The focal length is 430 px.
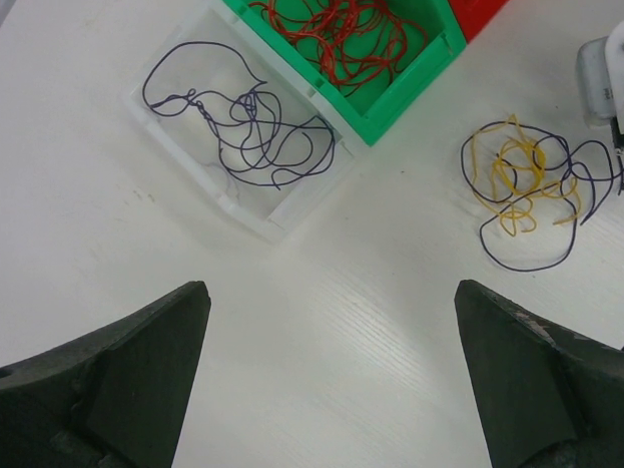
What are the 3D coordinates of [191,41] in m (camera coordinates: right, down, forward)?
(-0.102, -0.163, 0.371)

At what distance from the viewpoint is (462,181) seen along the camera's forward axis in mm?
393

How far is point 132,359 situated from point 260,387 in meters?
0.361

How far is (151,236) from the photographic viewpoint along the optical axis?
456mm

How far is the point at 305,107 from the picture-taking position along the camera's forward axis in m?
0.415

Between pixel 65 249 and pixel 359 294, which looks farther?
pixel 65 249

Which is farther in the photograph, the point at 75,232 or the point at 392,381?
the point at 75,232

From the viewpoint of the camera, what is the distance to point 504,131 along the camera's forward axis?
0.385m

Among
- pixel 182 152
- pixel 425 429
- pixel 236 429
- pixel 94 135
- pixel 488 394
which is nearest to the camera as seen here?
pixel 488 394

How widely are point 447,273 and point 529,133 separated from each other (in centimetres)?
14.7

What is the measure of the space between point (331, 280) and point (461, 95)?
211 mm

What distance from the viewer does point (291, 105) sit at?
41.8cm

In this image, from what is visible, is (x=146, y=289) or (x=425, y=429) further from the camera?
(x=146, y=289)

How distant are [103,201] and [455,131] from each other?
0.364m

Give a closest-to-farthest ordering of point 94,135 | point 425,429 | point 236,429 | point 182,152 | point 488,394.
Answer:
point 488,394
point 182,152
point 425,429
point 236,429
point 94,135

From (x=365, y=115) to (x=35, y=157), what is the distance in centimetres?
36.4

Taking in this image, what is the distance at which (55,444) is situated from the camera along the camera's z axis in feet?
0.231

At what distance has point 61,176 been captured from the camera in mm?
477

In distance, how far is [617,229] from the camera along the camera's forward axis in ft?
1.203

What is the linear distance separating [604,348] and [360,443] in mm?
375

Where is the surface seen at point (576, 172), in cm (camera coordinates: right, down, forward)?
(23.7, -5.5, 37.2)

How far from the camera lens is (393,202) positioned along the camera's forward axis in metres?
0.406

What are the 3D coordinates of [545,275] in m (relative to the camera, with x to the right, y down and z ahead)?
(0.211, 0.037, 0.379)
